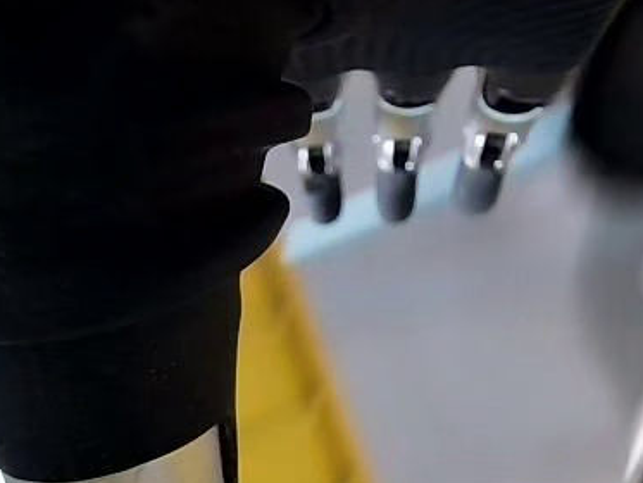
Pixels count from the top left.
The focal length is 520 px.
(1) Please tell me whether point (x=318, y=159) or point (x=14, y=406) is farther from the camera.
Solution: point (x=318, y=159)
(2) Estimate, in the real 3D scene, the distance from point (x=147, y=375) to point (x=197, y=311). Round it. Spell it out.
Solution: one centimetre
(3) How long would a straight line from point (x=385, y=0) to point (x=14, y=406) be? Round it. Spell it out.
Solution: seven centimetres
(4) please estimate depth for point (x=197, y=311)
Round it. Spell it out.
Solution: six centimetres
